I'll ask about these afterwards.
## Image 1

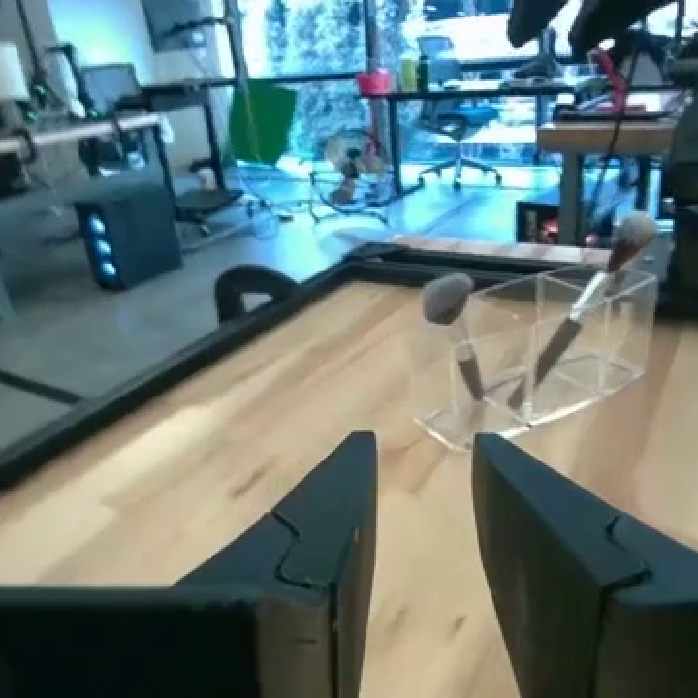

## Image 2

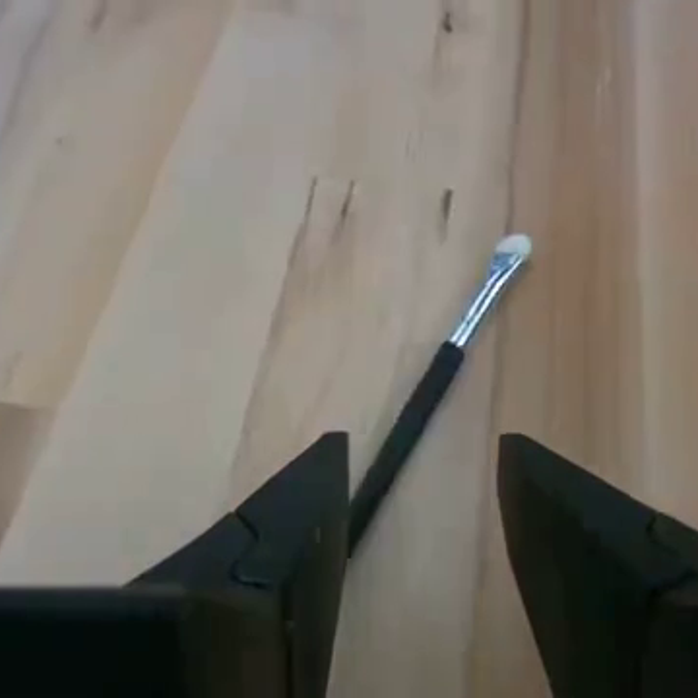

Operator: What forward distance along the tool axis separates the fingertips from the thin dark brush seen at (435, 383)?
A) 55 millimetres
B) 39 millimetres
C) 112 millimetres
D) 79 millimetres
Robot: B
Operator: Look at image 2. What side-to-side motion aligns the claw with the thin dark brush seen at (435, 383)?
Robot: Right: 5 millimetres
